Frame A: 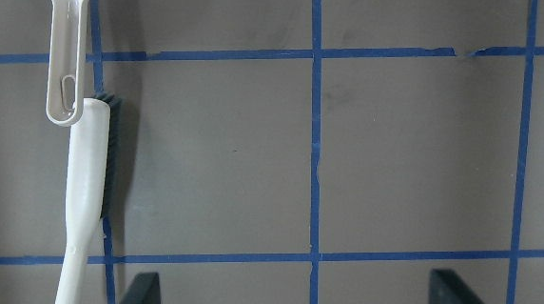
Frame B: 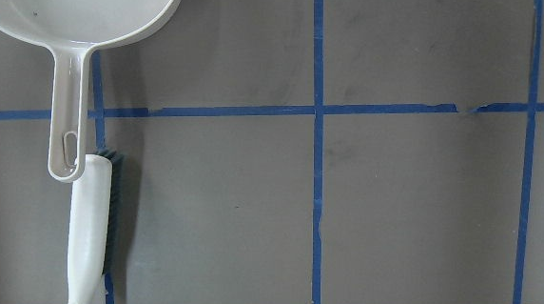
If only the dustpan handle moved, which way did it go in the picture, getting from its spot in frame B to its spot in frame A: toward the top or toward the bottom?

toward the top

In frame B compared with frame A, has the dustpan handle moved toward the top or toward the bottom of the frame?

toward the bottom

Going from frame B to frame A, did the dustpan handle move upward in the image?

yes

